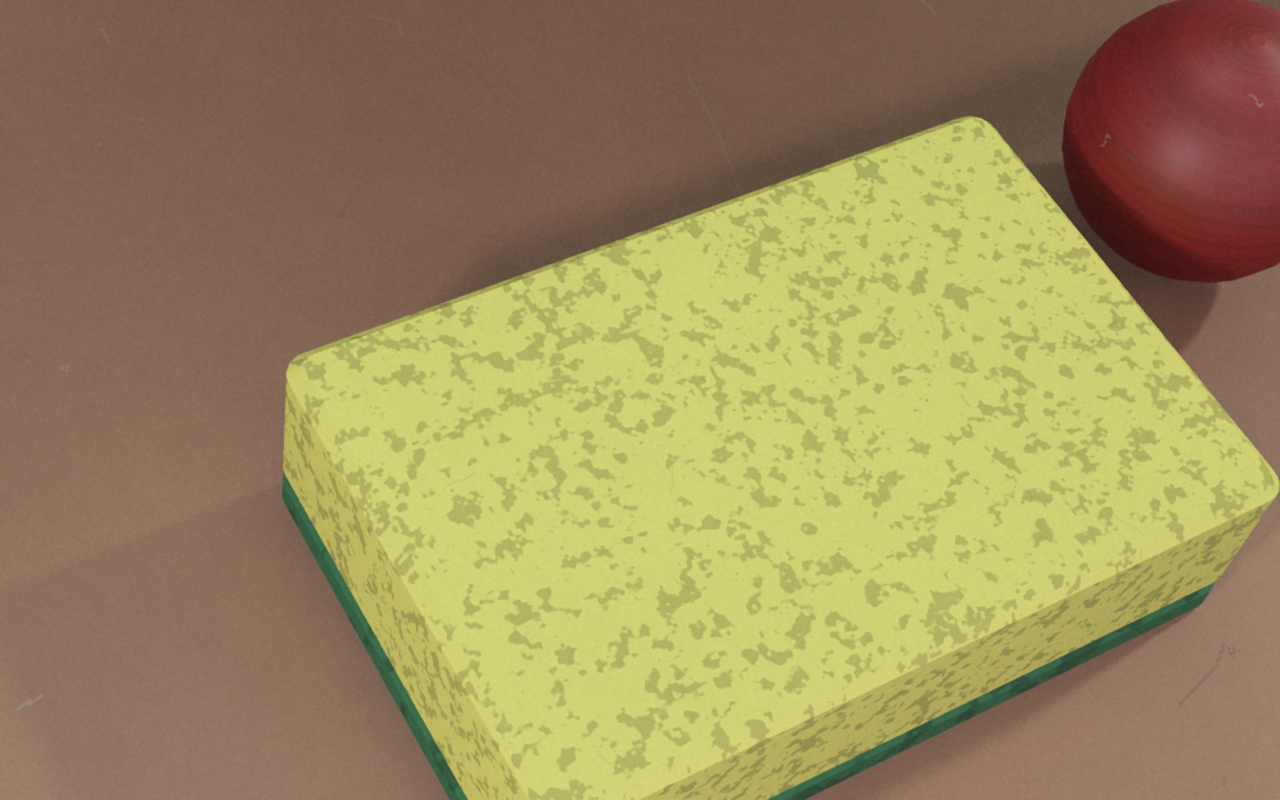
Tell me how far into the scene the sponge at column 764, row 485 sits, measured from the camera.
28.2 centimeters
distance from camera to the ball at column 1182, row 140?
32.3 centimeters
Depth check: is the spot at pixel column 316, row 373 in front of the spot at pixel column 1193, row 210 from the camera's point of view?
Yes
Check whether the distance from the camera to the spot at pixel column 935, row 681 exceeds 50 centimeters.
No
